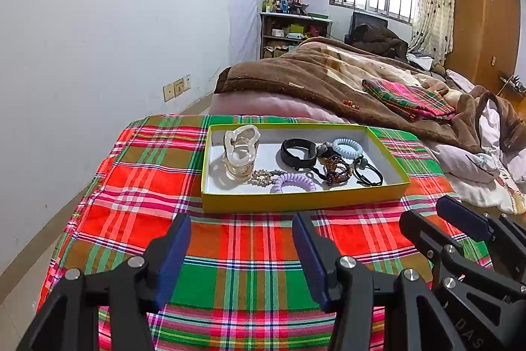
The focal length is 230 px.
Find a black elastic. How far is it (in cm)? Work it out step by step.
Location: (288, 158)
Endpoints: (280, 154), (316, 154)
Apparent size = 316 - 280 = 36 px
Real size ~ 5.3 cm
Depth = focal length * real size / apparent size = 230 * 5.3 / 36 = 33.9 cm
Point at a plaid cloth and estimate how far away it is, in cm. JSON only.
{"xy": [240, 319], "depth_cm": 16.2}
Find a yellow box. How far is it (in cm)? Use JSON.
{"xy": [222, 195], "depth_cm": 23.7}
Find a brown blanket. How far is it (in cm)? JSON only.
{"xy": [298, 74], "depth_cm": 62.3}
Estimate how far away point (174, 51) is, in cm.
115.7
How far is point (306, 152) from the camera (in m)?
0.352
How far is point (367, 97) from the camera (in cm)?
64.9
